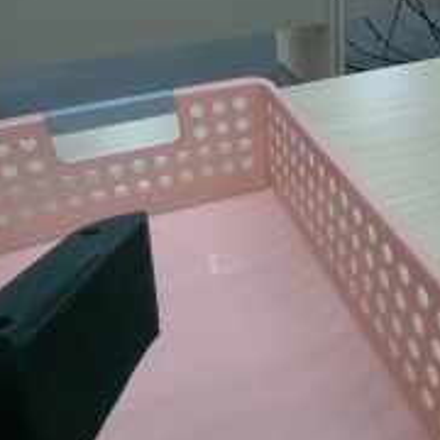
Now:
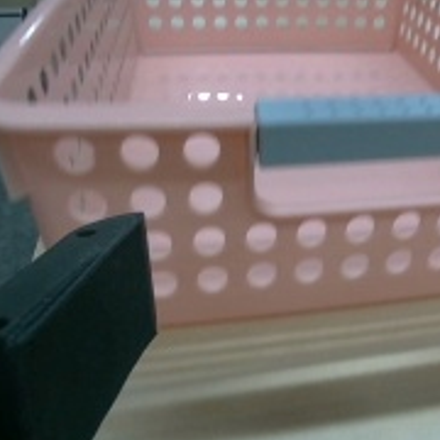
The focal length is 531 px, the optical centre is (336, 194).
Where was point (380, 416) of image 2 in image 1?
out of view
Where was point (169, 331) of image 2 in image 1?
out of view
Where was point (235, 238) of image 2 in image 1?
out of view
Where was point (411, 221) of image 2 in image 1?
out of view
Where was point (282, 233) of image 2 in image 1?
out of view
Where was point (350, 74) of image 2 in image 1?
[223, 237]
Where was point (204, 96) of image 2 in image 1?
hidden
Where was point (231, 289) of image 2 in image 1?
out of view
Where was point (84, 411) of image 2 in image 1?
on the gripper
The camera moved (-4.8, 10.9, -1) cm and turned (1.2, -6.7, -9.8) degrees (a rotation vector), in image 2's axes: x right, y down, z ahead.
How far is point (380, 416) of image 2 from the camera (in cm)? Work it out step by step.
In image 1: out of view, so can't triangulate
Depth by eye ≈ 15.1 cm
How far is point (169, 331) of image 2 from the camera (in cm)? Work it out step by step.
In image 1: out of view, so can't triangulate
Depth by eye ≈ 17.0 cm
